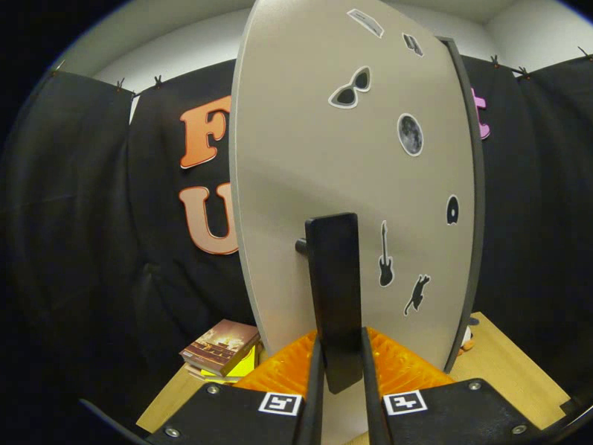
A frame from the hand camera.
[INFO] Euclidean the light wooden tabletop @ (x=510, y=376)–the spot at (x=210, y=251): 1.116 metres.
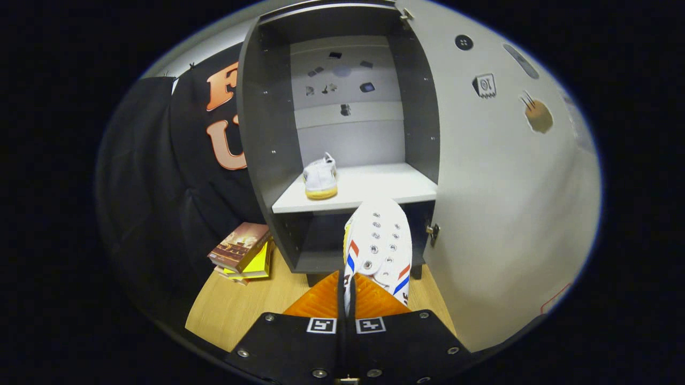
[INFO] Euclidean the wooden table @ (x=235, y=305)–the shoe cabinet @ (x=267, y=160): 0.500 metres.
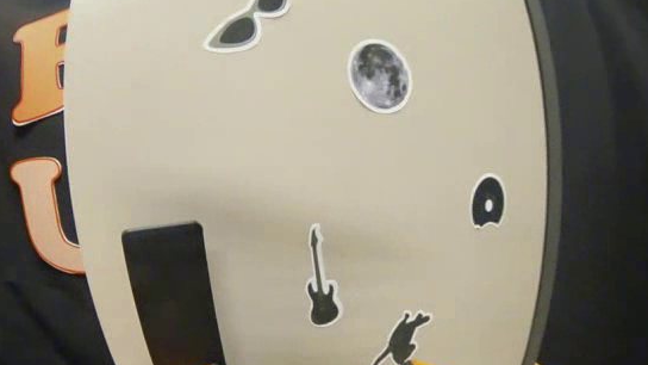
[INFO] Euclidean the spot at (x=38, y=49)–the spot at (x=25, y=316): 0.688 metres.
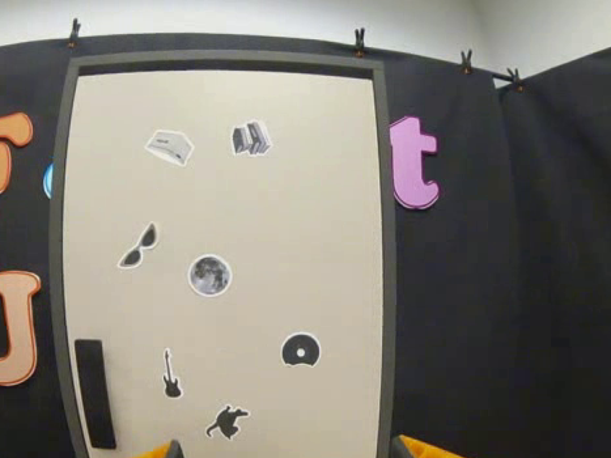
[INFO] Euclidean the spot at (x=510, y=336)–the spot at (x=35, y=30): 2.018 metres.
